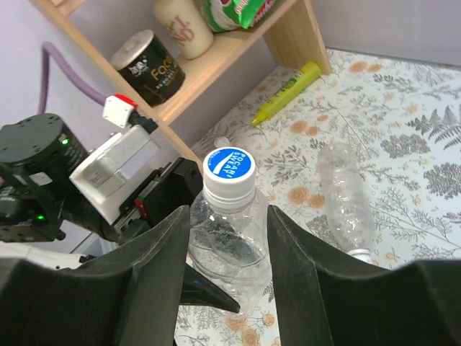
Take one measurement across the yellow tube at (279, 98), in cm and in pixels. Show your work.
True size ~ 20.9 cm
Edge pixels: (251, 123), (317, 66)
Apparent size = sqrt((317 - 251)**2 + (123 - 66)**2) = 87 px
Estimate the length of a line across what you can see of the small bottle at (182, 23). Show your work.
True size ~ 7.4 cm
Edge pixels: (169, 34), (199, 12)
Apparent size = sqrt((199 - 169)**2 + (34 - 12)**2) = 37 px
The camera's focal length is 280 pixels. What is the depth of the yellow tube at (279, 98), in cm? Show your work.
Distance from the camera = focal length * true size / apparent size = 280 * 20.9 / 87 = 67.3 cm
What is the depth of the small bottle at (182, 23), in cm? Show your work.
Distance from the camera = focal length * true size / apparent size = 280 * 7.4 / 37 = 56.0 cm
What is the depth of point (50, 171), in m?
0.221
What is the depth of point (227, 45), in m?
0.559
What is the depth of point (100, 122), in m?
0.686
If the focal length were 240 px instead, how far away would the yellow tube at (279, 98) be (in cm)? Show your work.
Distance from the camera = focal length * true size / apparent size = 240 * 20.9 / 87 = 57.7 cm
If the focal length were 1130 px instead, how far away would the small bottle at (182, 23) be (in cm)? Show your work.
Distance from the camera = focal length * true size / apparent size = 1130 * 7.4 / 37 = 226.0 cm
